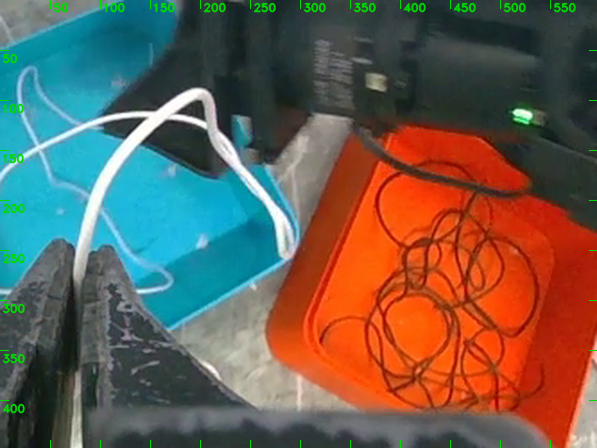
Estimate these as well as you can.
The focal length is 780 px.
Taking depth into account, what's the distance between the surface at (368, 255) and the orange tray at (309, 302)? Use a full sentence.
A string stretched from the surface at (368, 255) to the orange tray at (309, 302) would measure 9.2 centimetres.
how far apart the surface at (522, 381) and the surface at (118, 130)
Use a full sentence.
Taking depth into account, the surface at (522, 381) and the surface at (118, 130) are 35.0 centimetres apart.
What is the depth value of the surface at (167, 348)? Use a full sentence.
The camera is separated from the surface at (167, 348) by 9.2 centimetres.
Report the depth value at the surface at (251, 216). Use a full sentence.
The surface at (251, 216) has a depth from the camera of 51.3 centimetres.
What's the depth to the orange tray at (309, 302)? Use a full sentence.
The estimated depth of the orange tray at (309, 302) from the camera is 47.2 centimetres.
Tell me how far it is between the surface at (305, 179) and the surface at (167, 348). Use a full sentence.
The surface at (305, 179) and the surface at (167, 348) are 45.3 centimetres apart.
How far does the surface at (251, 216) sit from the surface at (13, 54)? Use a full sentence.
The surface at (251, 216) lies at a distance from the surface at (13, 54) of about 18.6 centimetres.
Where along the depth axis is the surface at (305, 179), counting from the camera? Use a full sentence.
The camera sees the surface at (305, 179) at a depth of 54.3 centimetres.
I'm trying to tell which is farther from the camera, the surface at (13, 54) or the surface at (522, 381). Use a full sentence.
Looking at the surface at (13, 54) and the surface at (522, 381), the one further back is the surface at (522, 381).
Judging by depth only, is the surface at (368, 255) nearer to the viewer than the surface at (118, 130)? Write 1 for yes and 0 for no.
0
